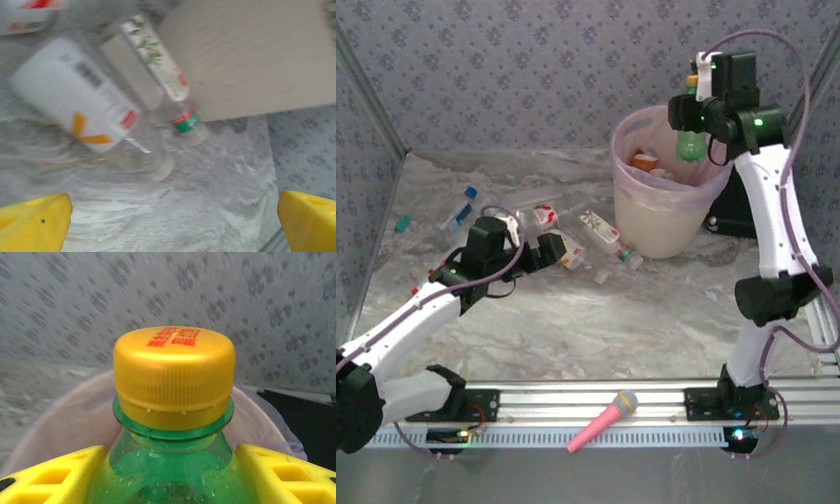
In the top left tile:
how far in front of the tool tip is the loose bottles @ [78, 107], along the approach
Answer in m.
Approximately 0.100 metres
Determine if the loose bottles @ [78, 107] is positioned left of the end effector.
Yes
